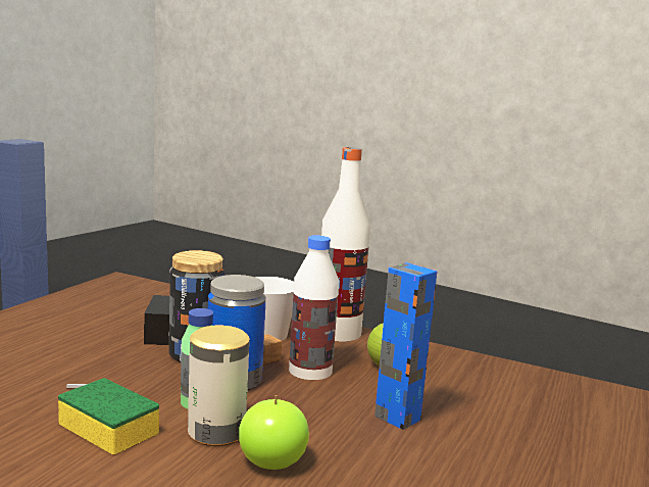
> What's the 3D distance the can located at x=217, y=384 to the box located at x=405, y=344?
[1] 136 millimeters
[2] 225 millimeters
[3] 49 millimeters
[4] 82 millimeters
2
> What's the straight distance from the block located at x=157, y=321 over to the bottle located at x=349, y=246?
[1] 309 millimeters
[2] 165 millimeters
1
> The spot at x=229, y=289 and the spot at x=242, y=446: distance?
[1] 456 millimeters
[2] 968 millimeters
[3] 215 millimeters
3
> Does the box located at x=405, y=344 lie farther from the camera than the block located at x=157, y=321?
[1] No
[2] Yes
1
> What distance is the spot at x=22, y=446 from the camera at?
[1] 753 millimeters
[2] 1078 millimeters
1
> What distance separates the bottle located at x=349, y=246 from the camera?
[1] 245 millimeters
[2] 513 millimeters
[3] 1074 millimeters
3
